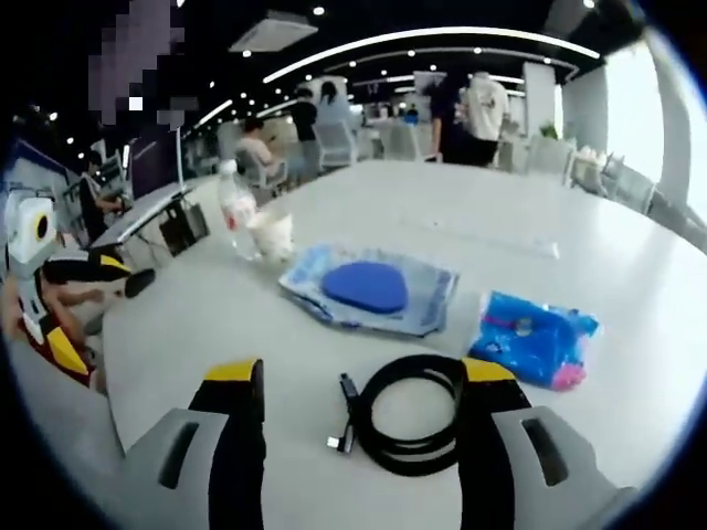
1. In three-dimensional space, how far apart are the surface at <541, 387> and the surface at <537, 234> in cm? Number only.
31.4
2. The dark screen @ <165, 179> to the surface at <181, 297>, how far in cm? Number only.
40.2
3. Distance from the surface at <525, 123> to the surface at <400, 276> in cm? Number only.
557.8
